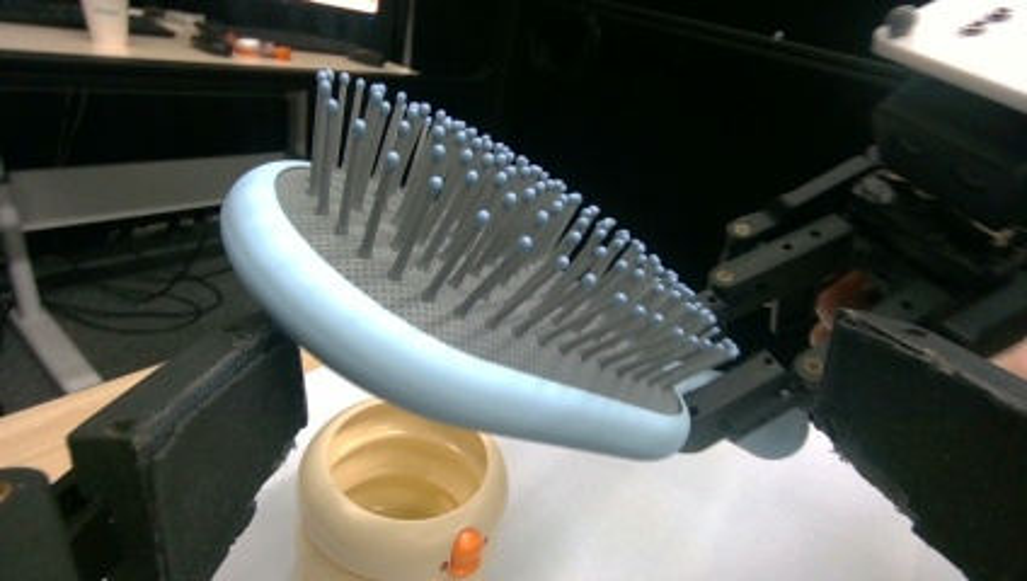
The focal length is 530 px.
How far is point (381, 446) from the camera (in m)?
0.29
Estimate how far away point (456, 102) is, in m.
1.47
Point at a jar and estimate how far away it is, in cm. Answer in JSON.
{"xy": [400, 485], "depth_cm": 28.9}
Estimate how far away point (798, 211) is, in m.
0.18
